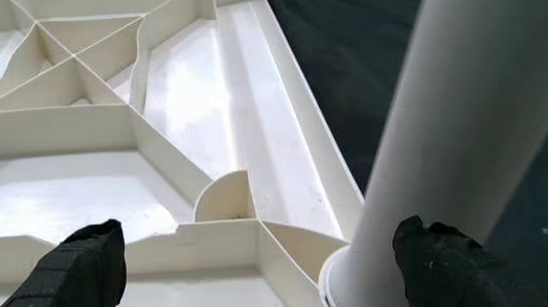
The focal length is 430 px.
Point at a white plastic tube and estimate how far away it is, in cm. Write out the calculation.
Location: (473, 114)
Opposite edges: (389, 116), (527, 168)
Size in the image = √((527 − 389)² + (168 − 116)²) = 147 px
True size ≈ 3.5 cm
Depth = focal length × true size ÷ size in the image = 430 × 3.5 ÷ 147 = 10.2 cm
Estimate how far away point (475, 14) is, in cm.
8.5
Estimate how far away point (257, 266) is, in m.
0.191
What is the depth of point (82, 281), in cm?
7.7
